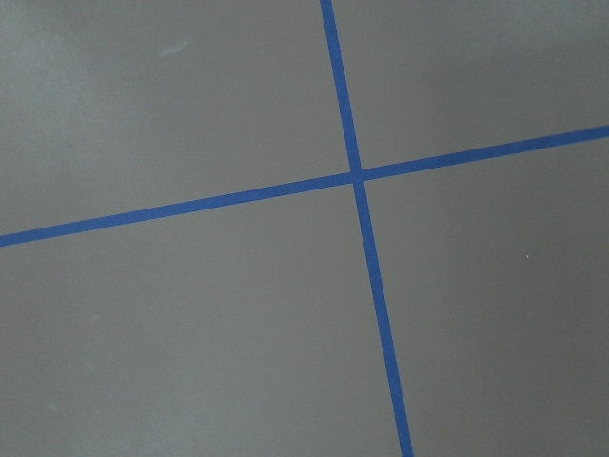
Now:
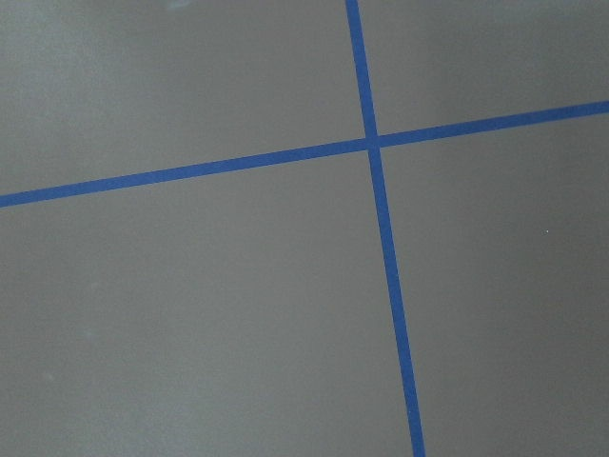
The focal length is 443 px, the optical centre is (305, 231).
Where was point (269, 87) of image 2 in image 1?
[258, 126]
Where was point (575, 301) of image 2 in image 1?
[555, 322]
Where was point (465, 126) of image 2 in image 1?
[444, 158]
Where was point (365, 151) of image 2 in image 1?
[350, 184]
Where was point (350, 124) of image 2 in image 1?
[335, 159]
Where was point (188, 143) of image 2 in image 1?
[182, 181]
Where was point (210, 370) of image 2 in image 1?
[208, 398]
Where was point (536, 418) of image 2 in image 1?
[522, 436]
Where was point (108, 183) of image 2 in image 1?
[107, 220]
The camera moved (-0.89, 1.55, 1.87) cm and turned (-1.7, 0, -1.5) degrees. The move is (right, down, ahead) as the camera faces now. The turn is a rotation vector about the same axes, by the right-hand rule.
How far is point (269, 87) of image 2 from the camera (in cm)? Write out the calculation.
In image 1: (258, 126)
Lens distortion: small
Without the rotation = (258, 126) rotated by (1.7, 0, 1.5) degrees = (261, 111)
Parallax in y = 111 - 87 = 24 px
Pixels from centre = 111 - 231 = -120 px
Depth = (focal length * move down - pixels from centre * move ahead) / parallax = (443 * 1.55 - (-120) * 1.87) / 24 = (686.65 - (-224.4)) / 24 = 911.05 / 24 = 38.0 cm
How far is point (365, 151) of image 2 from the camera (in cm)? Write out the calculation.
In image 1: (350, 184)
Lens distortion: small
Without the rotation = (350, 184) rotated by (1.7, 0, 1.5) degrees = (352, 172)
Parallax in y = 172 - 151 = 21 px
Pixels from centre = 172 - 231 = -59 px
Depth = (focal length * move down - pixels from centre * move ahead) / parallax = (443 * 1.55 - (-59) * 1.87) / 21 = (686.65 - (-110.33)) / 21 = 796.98 / 21 = 38.0 cm
